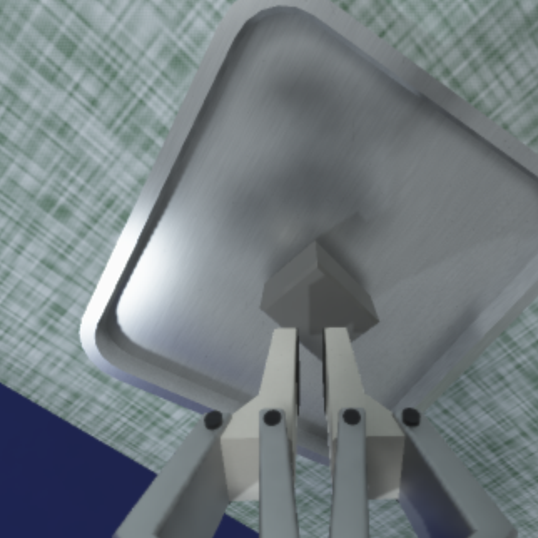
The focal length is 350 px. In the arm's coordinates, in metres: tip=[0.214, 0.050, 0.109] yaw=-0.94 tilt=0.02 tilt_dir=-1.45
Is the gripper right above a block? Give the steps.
Block: at (318, 299)
Spot straight below the gripper: (309, 327)
Gap right in the picture ≈ 0.004 m
Gap up in the picture ≈ 0.013 m
Picture right, in the arm's axes = (cos(yaw), sin(yaw)) = (cos(-0.94), sin(-0.94)) = (0.590, -0.808)
Picture up, in the arm's axes = (-sin(yaw), cos(yaw)) = (0.808, 0.590)
Move = gap right · picture right + gap up · picture up = 0.004 · (0.590, -0.808) + 0.013 · (0.808, 0.590) = (0.013, 0.004) m
Target = tip + move = (0.214, 0.050) + (0.013, 0.004) = (0.227, 0.054) m
Length of the move = √(0.013² + 0.004²) = 0.014 m
Lined up (within 0.02 m)? 0.014 < 0.02, so yes
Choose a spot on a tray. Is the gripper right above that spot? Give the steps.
Tray: at (341, 187)
Spot straight below the gripper: (309, 327)
Gap right in the picture ≈ 0.016 m
Gap up in the picture ≈ 0.054 m
Picture right, in the arm's axes = (cos(yaw), sin(yaw)) = (cos(-0.94), sin(-0.94)) = (0.590, -0.808)
Picture up, in the arm's axes = (-sin(yaw), cos(yaw)) = (0.808, 0.590)
Move = gap right · picture right + gap up · picture up = 0.016 · (0.590, -0.808) + 0.054 · (0.808, 0.590) = (0.053, 0.019) m
Target = tip + move = (0.214, 0.050) + (0.053, 0.019) = (0.267, 0.069) m
Length of the move = √(0.053² + 0.019²) = 0.056 m
Lined up (within 0.02 m)? 0.056 ≥ 0.02, so no
